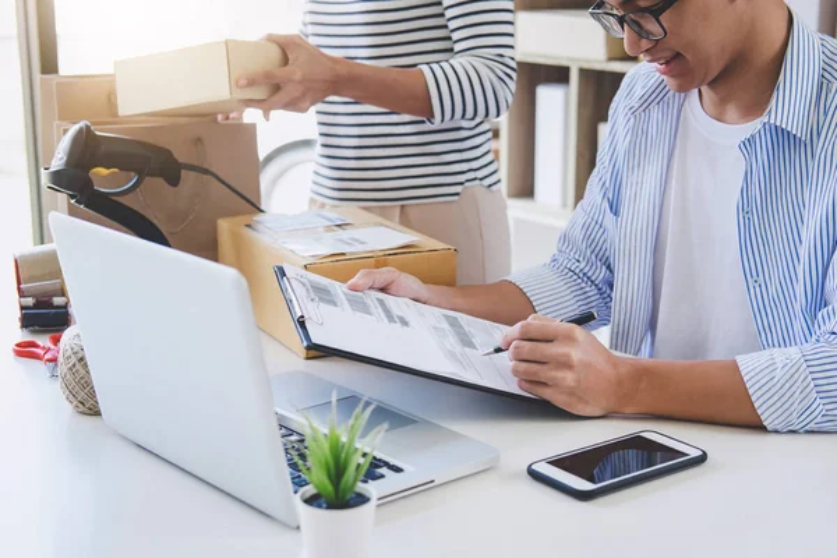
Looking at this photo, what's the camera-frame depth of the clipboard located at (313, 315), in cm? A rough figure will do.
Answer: Depth: 136 centimetres.
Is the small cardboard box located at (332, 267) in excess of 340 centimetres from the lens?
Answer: No
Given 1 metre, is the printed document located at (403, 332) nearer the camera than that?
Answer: No
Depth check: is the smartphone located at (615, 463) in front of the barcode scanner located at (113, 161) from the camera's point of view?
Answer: Yes
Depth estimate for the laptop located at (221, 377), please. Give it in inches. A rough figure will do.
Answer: Looks like 46 inches.
